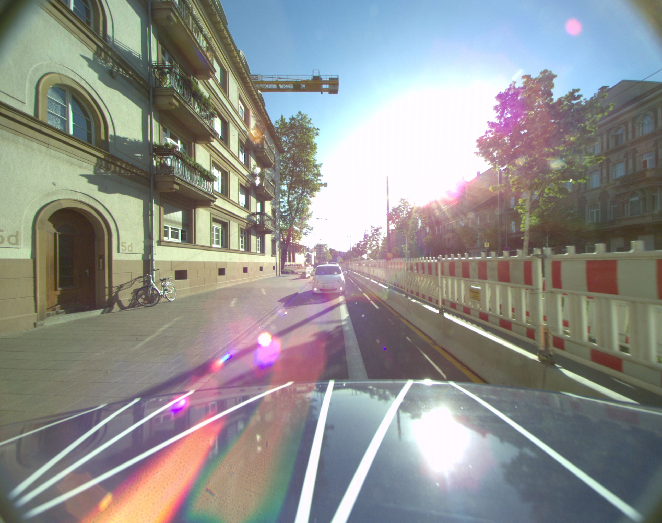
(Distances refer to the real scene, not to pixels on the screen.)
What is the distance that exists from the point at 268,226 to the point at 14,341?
16.4m

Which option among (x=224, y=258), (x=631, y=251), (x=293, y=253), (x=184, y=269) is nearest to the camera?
(x=184, y=269)

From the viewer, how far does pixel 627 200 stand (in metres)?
22.3

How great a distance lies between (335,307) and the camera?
29.7ft

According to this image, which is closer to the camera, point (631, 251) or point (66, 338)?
point (66, 338)

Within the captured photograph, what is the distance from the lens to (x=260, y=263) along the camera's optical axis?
20.3 m

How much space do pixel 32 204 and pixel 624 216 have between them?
39.1 m

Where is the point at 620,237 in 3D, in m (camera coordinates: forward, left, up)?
(23.69, -29.34, 2.72)

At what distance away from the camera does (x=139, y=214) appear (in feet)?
26.3

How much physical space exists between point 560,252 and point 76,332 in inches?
1463

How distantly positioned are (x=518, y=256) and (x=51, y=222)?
4821 centimetres

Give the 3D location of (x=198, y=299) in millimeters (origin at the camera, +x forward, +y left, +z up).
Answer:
(10285, 5912, -1559)

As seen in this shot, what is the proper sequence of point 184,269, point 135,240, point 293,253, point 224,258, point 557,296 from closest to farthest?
point 557,296
point 135,240
point 184,269
point 224,258
point 293,253

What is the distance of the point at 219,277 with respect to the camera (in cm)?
1361

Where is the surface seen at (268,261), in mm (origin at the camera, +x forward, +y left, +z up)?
(22878, 6256, 293)

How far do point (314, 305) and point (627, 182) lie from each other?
109ft

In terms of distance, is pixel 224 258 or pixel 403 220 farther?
pixel 403 220

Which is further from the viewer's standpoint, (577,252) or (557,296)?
(577,252)

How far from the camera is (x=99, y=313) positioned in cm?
675

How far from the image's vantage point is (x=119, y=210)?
23.9 feet

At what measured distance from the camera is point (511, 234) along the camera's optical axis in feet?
128

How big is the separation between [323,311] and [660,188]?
1300 inches

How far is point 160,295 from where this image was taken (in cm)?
868
